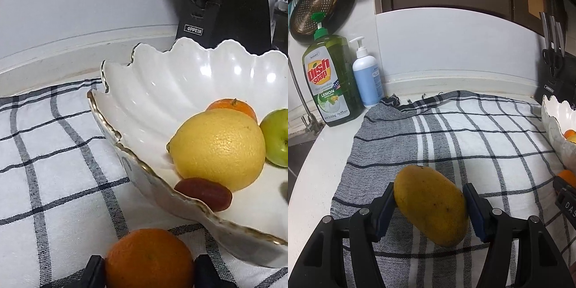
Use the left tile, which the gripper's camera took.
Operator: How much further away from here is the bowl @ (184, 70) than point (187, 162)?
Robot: Approximately 4.7 in
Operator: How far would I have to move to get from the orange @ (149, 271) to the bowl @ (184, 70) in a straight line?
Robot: Approximately 8.9 in
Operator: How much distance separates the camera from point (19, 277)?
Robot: Approximately 4.8 in
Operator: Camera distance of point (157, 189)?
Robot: Approximately 4.0 in
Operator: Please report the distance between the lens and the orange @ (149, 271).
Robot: Approximately 3.6 in
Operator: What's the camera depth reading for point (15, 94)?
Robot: Approximately 13.3 in
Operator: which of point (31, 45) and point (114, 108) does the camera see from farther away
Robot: Point (31, 45)
